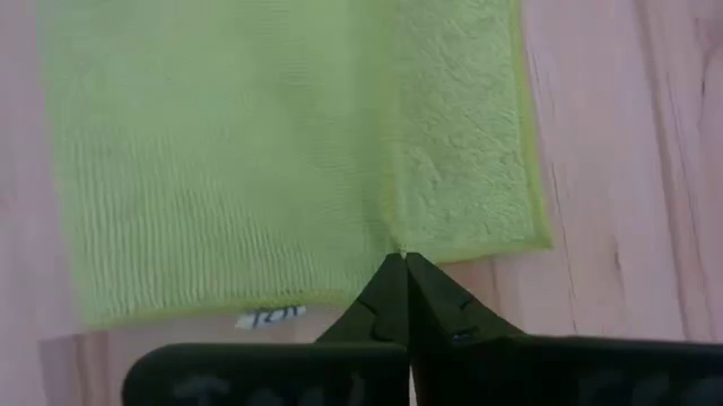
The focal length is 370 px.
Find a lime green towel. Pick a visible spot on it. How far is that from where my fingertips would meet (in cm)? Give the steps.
Where the fingertips would meet: at (398, 267), depth ≈ 10.9 cm
Lime green towel: at (292, 135), depth ≈ 13.1 cm
Ahead = object depth - fingertip depth = 13.1 - 10.9 = 2.2 cm
Right of the fingertips ≈ -3.6 cm
Down from the fingertips ≈ -4.3 cm
Straight-line distance = sqrt(ahead^2 + right^2 + down^2) = sqrt(2.2^2 + (-3.6)^2 + (-4.3)^2) = 6.0 cm
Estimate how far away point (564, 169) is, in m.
0.145
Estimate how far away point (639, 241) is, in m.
0.147
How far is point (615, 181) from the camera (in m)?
0.146
